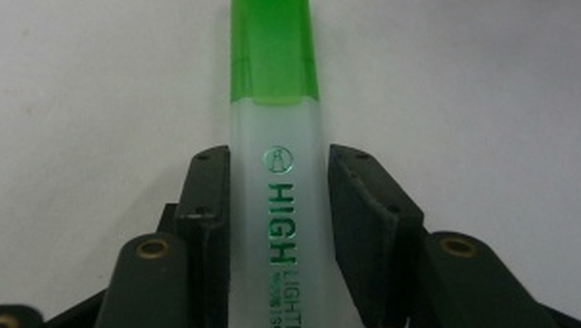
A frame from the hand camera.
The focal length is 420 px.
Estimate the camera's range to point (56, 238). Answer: Looks like 10.9 cm.
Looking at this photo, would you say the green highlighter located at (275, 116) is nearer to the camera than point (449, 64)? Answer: Yes
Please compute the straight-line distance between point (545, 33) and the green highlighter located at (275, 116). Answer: Around 11.1 cm, point to point.
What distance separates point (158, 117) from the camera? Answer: Roughly 12.5 cm.
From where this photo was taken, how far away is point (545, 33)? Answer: 15.2 cm, roughly.
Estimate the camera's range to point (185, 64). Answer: It's 13.3 cm away.
